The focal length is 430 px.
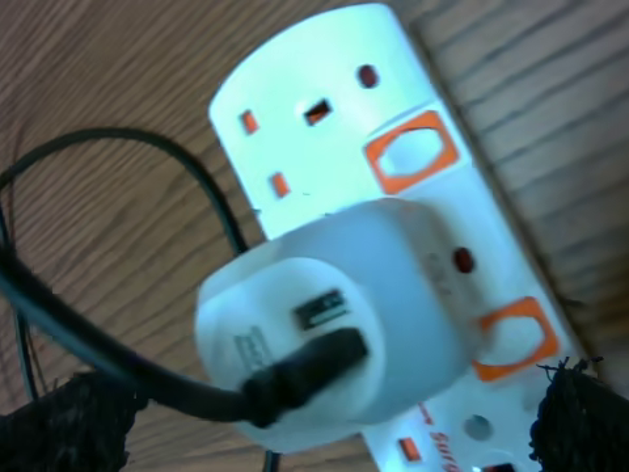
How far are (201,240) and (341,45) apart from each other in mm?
105

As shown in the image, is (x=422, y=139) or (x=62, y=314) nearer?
(x=62, y=314)

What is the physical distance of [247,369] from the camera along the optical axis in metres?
0.102

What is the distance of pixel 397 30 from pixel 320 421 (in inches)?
3.92

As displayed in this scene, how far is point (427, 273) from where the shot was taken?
8.3cm

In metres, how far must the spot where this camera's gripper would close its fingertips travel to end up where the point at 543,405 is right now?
0.047

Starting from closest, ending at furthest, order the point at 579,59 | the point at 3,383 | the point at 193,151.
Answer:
the point at 579,59, the point at 193,151, the point at 3,383

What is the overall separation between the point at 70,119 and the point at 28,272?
185mm

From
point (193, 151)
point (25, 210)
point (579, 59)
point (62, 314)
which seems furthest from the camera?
point (25, 210)

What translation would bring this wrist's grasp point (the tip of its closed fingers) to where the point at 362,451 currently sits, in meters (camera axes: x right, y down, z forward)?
(0.012, 0.048, 0.066)

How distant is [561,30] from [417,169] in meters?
0.055

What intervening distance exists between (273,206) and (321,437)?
6.7cm

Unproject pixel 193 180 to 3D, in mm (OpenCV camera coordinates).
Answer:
(-51, -24, 183)

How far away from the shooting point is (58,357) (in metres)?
0.256

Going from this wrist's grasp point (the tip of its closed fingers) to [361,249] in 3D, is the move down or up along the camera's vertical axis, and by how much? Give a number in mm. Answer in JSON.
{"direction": "up", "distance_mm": 32}

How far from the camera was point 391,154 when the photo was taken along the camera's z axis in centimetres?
11.2

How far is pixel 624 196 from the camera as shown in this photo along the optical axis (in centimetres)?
10.7

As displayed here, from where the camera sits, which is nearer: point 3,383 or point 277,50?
point 277,50

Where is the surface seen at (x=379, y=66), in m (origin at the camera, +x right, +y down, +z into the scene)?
(0.018, -0.045, 0.112)

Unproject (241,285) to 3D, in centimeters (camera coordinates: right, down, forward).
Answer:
(-1.6, 1.1, 9.9)

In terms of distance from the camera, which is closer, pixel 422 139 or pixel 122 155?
pixel 422 139

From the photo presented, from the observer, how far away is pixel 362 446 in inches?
6.31

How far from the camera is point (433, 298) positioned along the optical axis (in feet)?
0.266

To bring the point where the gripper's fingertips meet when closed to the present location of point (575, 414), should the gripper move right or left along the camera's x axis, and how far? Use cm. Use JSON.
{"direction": "right", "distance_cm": 4.6}

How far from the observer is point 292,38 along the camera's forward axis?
0.397 ft

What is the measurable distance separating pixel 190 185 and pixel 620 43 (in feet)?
0.515

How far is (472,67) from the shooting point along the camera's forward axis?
0.401ft
